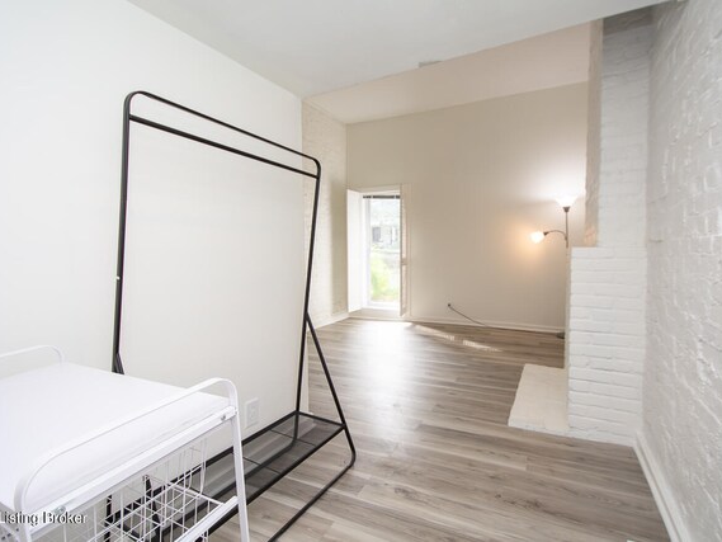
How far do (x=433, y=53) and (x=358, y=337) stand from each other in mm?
3502

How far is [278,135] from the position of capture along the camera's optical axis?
215cm

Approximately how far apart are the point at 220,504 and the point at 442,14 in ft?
5.95

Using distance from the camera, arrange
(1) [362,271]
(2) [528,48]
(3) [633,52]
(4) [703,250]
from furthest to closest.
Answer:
(1) [362,271], (2) [528,48], (3) [633,52], (4) [703,250]

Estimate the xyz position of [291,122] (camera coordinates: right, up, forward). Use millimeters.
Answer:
(-425, 898, 2253)

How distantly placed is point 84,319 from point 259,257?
890 mm

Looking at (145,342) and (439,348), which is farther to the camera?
(439,348)

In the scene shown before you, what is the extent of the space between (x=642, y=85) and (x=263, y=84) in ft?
6.68

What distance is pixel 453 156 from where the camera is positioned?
522 centimetres

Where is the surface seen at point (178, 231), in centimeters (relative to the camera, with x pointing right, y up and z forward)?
(-79, 17, 160)

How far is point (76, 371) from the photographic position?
41.7 inches

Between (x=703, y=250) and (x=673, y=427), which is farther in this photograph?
(x=673, y=427)

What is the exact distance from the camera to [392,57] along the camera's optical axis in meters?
1.84

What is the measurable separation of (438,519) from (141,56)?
2.22 meters

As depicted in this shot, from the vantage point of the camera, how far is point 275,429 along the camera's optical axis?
6.92 feet

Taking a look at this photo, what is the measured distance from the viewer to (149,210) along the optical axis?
1.49 m

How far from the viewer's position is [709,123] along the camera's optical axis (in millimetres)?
1269

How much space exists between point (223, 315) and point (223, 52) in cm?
126

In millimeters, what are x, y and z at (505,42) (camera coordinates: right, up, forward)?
(665, 1053, 1741)

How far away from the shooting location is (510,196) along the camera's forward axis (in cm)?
490

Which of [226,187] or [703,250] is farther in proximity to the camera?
[226,187]

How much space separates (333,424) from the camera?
2143 millimetres

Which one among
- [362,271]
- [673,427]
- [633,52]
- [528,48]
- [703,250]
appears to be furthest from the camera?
[362,271]
